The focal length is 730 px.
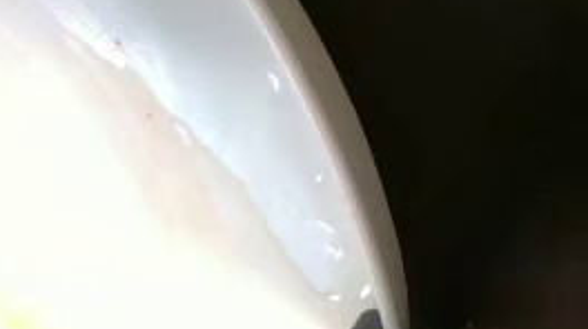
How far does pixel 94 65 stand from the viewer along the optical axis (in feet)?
0.356

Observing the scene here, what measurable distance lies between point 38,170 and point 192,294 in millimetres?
32

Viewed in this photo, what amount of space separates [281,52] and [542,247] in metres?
0.041

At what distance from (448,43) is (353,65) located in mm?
13

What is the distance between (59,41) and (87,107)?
0.011m

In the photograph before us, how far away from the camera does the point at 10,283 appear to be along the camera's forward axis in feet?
0.448

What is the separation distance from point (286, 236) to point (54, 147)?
0.135 feet

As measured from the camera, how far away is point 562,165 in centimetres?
8.3

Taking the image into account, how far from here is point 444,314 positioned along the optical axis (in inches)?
3.85

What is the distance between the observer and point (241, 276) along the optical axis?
0.110 metres

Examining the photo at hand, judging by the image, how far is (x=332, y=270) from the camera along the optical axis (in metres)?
0.101

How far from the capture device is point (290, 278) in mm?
106

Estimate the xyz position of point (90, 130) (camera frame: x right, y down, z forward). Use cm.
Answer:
(-3.0, -0.5, 11.4)

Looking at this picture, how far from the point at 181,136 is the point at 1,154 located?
0.037m

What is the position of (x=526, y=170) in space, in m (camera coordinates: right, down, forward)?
(0.028, 0.001, 0.085)

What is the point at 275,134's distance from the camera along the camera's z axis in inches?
3.84

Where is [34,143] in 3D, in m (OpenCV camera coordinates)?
(-0.040, -0.004, 0.121)

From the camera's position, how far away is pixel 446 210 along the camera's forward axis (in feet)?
0.301

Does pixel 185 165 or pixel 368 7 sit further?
pixel 185 165
